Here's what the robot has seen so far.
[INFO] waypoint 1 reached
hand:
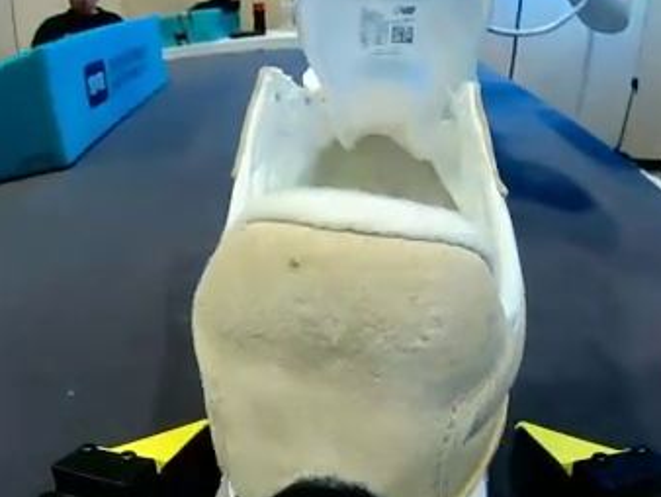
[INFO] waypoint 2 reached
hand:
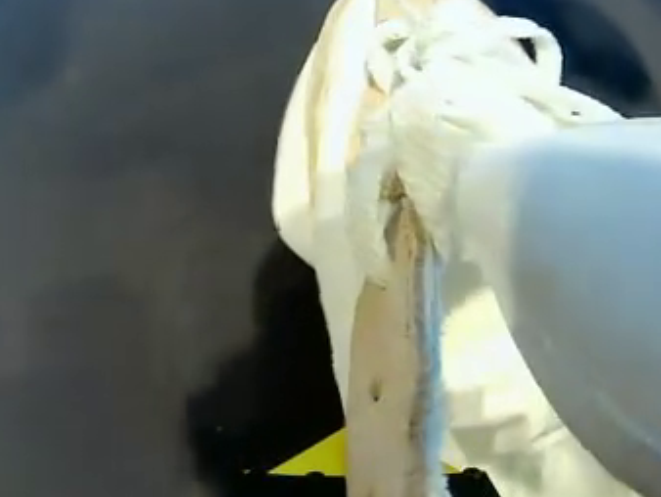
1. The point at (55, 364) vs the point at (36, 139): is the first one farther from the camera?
nope
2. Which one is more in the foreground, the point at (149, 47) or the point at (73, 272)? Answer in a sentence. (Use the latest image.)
The point at (73, 272) is closest.
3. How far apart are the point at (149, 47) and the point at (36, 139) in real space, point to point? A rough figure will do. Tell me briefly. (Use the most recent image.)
About 9 cm apart.
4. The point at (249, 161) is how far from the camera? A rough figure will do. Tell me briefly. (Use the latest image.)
About 19 cm from the camera.
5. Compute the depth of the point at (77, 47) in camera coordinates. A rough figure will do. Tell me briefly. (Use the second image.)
Maybe 22 cm.
